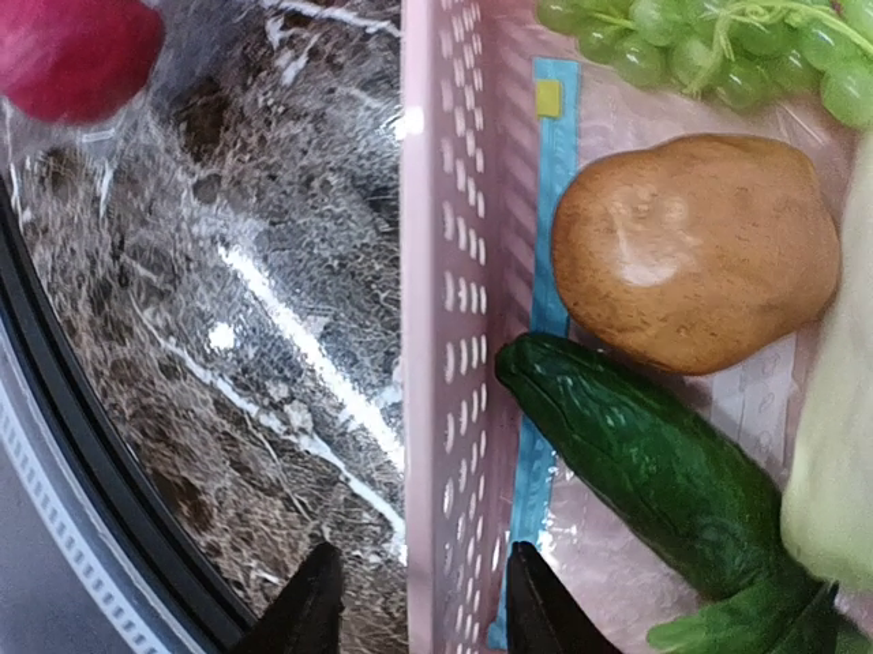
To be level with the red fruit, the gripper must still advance 0.084m.
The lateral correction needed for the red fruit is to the left.
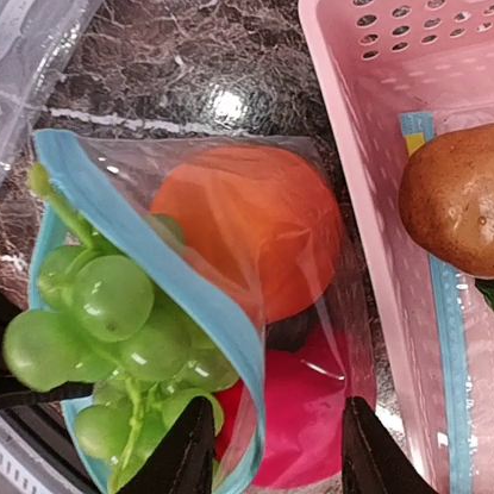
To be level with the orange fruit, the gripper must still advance 0.052m.
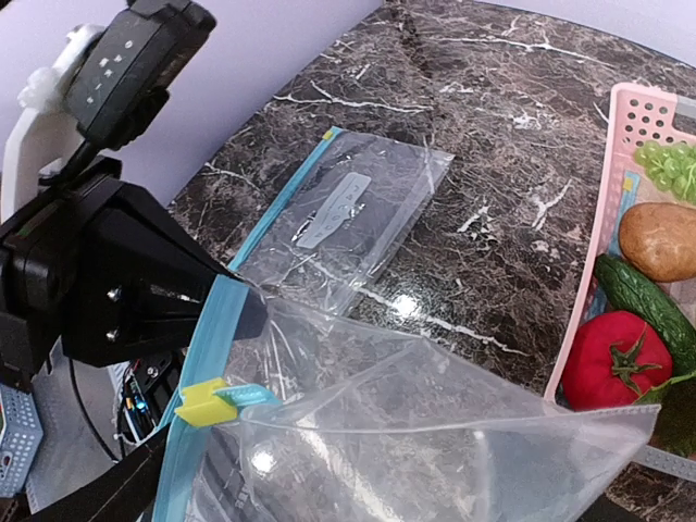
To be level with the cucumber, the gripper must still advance 0.123m.
